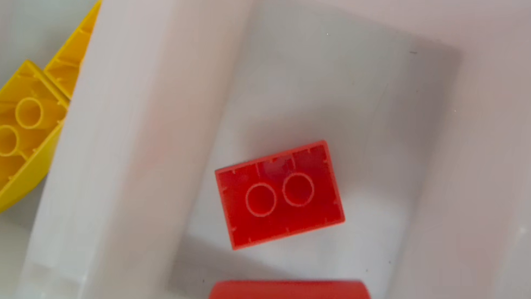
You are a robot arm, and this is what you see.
<question>Please tell me the depth of the red lego @ (280, 198) as seen from the camera.</question>
<answer>roughly 0.153 m</answer>
<question>Could you tell me how long the red lego @ (280, 198) is in the real world?</question>
<answer>roughly 0.048 m</answer>
